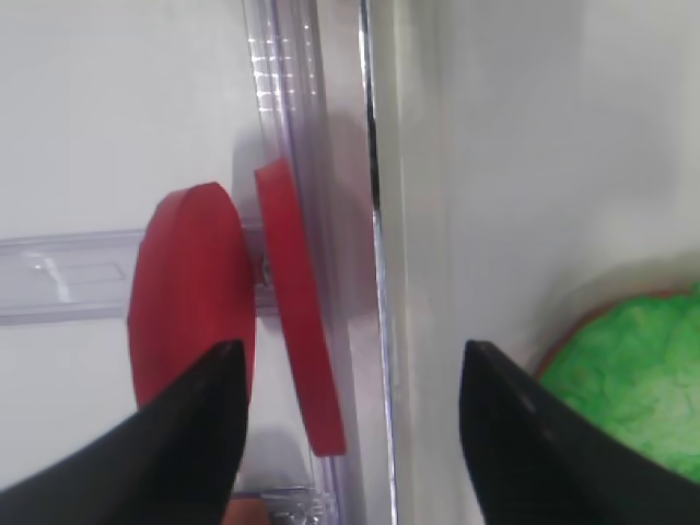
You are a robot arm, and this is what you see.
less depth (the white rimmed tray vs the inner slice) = inner slice
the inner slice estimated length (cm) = 7.3
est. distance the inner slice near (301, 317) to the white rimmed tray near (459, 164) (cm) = 9.3
